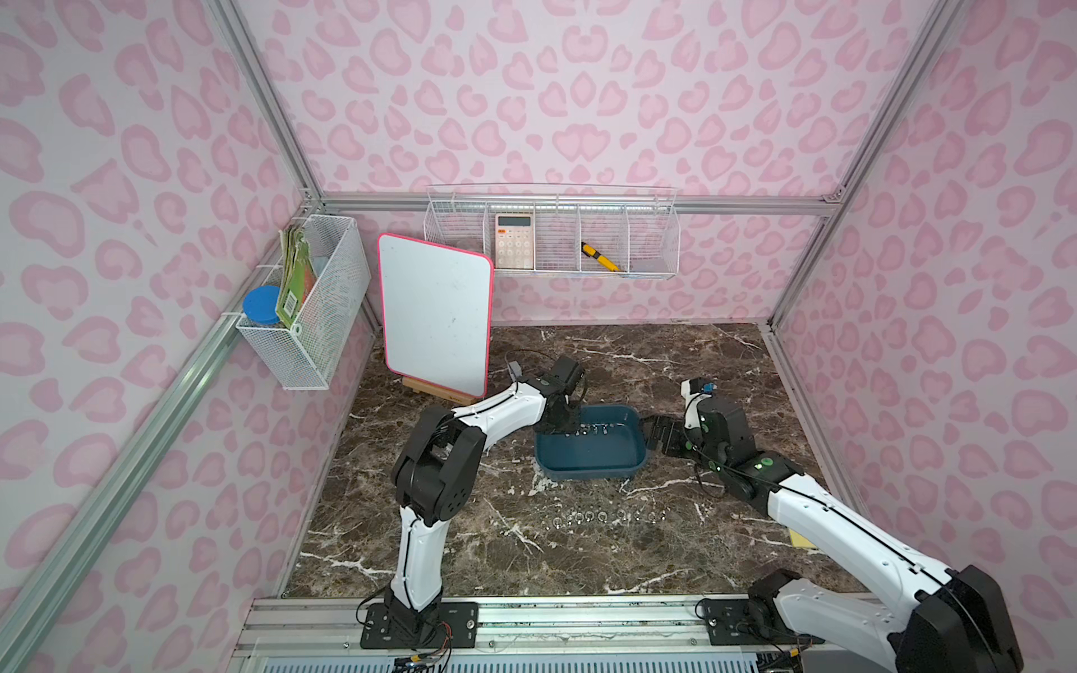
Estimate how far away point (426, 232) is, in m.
0.91
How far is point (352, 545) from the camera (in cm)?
84.5
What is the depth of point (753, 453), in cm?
63.5
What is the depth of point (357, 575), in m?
0.81
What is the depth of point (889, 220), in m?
0.86
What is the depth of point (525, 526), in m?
0.86
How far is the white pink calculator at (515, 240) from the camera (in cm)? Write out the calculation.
Physical size ≈ 12.8 cm
Edge pixels: (515, 212), (515, 269)
Apparent size = 269 − 212 = 57 px
Focal length ≈ 420 px
Distance from the camera = focal length × physical size ÷ apparent size = 420 × 12.8 ÷ 57 = 94.3 cm
